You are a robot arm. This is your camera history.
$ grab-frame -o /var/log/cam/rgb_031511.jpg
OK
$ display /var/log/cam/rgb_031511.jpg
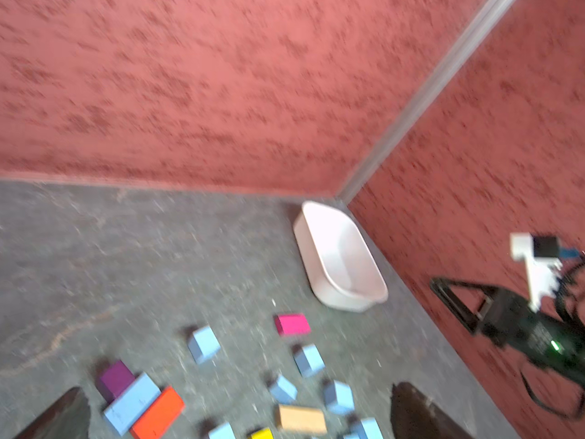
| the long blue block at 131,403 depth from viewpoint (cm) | 33 |
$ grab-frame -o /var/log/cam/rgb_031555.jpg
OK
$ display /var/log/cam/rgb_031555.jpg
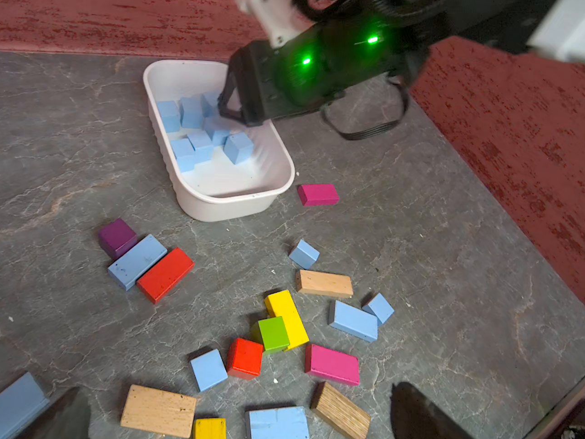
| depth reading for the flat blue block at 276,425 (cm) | 30 |
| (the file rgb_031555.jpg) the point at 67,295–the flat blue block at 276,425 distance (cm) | 24 |
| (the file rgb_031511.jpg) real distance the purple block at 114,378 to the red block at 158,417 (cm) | 7 |
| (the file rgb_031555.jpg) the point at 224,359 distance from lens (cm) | 32 |
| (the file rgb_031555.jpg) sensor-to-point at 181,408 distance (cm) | 25 |
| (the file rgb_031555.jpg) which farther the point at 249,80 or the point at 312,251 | point at 312,251 |
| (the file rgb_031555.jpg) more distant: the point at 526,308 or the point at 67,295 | point at 526,308 |
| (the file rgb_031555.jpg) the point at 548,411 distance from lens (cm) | 48 |
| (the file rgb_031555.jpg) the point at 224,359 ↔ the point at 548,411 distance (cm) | 46 |
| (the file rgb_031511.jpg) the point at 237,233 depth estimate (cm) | 65 |
